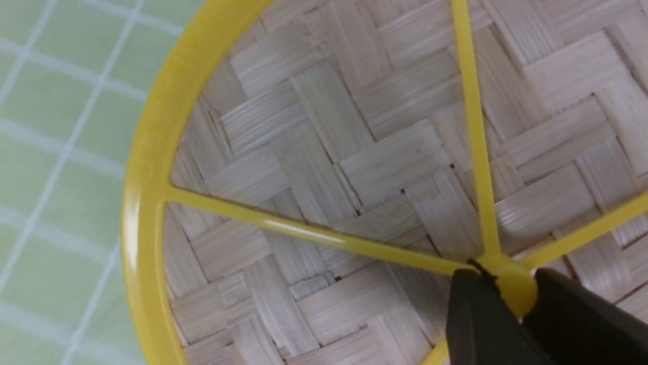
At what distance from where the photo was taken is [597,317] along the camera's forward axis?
92 mm

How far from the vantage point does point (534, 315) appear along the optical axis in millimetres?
105

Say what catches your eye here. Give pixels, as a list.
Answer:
- lid [329,152]

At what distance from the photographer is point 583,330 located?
0.296 feet

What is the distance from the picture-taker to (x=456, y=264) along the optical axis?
0.131m

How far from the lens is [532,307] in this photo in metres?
0.106

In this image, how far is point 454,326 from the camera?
10.8cm
